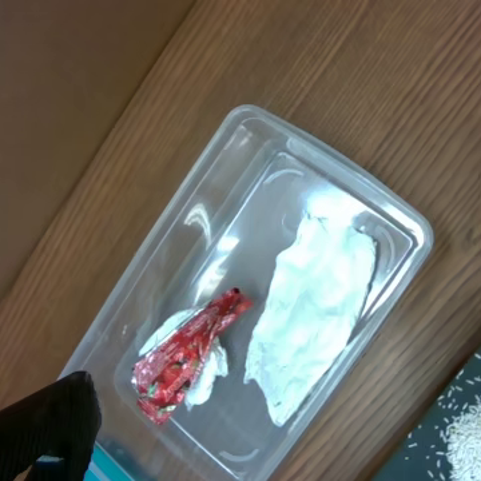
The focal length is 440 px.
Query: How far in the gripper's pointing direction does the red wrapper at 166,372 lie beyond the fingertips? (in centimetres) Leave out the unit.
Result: 24.1
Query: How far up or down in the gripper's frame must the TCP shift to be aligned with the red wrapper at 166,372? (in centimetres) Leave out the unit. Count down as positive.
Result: 20.8
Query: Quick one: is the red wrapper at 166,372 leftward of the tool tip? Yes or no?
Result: Yes
